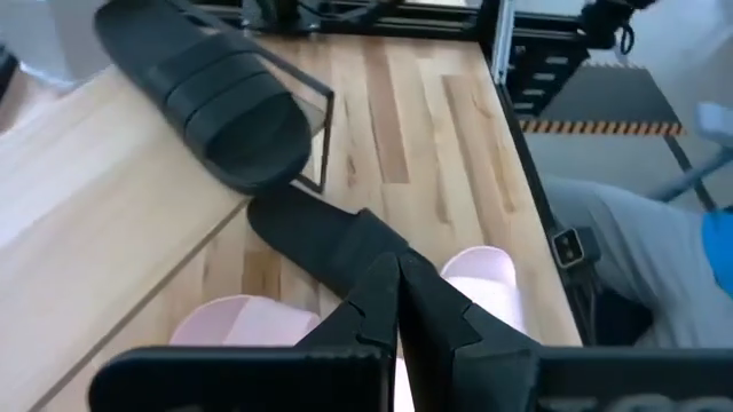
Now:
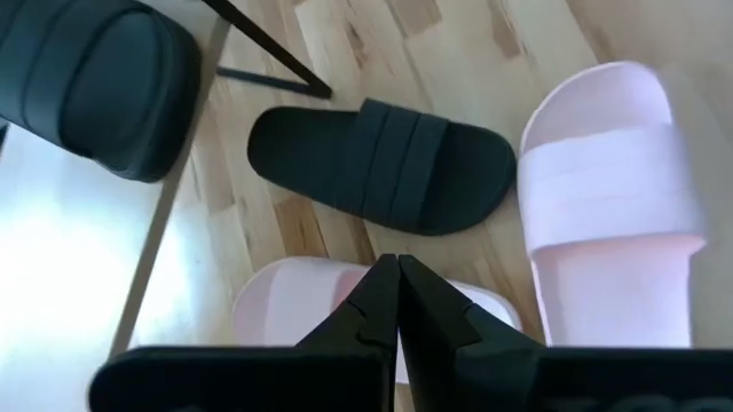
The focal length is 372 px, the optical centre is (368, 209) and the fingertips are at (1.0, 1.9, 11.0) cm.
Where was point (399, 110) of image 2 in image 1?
[383, 224]
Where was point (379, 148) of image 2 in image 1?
[365, 243]
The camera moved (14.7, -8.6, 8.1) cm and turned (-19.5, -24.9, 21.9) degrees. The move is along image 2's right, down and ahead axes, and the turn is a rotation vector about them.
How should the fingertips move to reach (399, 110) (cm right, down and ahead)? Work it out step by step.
In image 1: (383, 224)
Lens distortion: small
Without the rotation = (383, 224) rotated by (19.5, 24.9, -21.9) degrees = (540, 45)
Parallax in x = 540 - 399 = 141 px
Pixels from centre = 540 - 368 = 172 px
Depth = (focal length * move right - pixels from centre * move ahead) / parallax = (372 * 14.7 - 172 * 8.1) / 141 = (5468.4 - 1393.2) / 141 = 4075.2 / 141 = 28.9 cm
Right of the camera = (x - centre x) * depth / focal length = (399 - 368) * 28.9 / 372 = 2.4 cm
Down from the camera = (y - centre y) * depth / focal length = (110 - 209) * 28.9 / 372 = -7.7 cm
Offset = (right, down, depth) - fingertips = (2.4, -7.7, 28.9) - (1.0, 1.9, 11.0) = (1.4, -9.6, 17.9) cm
Between the fingers? no
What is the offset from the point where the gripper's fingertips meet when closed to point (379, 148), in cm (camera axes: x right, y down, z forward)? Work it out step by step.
In image 1: (365, 243)
Lens distortion: small
Without the rotation = (365, 243) rotated by (19.5, 24.9, -21.9) degrees = (526, 76)
Parallax in x = 526 - 379 = 147 px
Pixels from centre = 526 - 368 = 158 px
Depth = (focal length * move right - pixels from centre * move ahead) / parallax = (372 * 14.7 - 158 * 8.1) / 147 = (5468.4 - 1279.8) / 147 = 4188.6 / 147 = 28.5 cm
Right of the camera = (x - centre x) * depth / focal length = (379 - 368) * 28.5 / 372 = 0.8 cm
Down from the camera = (y - centre y) * depth / focal length = (148 - 209) * 28.5 / 372 = -4.7 cm
Offset = (right, down, depth) - fingertips = (0.8, -4.7, 28.5) - (1.0, 1.9, 11.0) = (-0.2, -6.6, 17.5) cm
Between the fingers? no
